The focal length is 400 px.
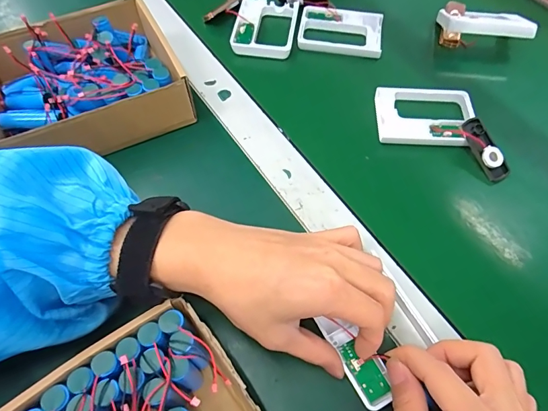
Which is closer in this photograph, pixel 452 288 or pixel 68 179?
pixel 68 179

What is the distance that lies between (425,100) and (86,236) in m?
0.34

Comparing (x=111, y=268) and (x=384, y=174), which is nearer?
(x=111, y=268)

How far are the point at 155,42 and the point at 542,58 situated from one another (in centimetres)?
44.7

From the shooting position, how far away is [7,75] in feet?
1.31

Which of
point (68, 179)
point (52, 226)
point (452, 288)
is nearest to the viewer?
point (52, 226)

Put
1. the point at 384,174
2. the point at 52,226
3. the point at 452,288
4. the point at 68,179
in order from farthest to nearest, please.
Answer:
1. the point at 384,174
2. the point at 452,288
3. the point at 68,179
4. the point at 52,226

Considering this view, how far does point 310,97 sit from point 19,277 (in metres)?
0.31

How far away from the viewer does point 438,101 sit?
410mm

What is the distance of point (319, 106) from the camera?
0.42 metres

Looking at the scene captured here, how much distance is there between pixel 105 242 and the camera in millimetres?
233

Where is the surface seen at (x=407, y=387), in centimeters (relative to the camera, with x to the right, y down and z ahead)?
(8.1, 11.0, 23.2)

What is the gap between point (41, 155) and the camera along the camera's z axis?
23.3cm

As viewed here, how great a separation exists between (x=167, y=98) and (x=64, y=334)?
202 mm

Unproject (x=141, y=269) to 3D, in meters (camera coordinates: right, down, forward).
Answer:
(-0.075, 0.037, 0.230)

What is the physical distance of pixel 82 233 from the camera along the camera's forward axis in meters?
0.23

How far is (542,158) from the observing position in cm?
36.8

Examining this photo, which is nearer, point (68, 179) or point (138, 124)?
point (68, 179)

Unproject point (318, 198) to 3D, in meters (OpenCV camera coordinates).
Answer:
(0.039, -0.006, 0.346)

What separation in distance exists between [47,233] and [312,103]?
0.29 metres

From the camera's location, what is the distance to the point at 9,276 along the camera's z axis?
216 millimetres

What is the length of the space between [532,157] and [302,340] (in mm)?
292

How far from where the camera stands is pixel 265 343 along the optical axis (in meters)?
0.24
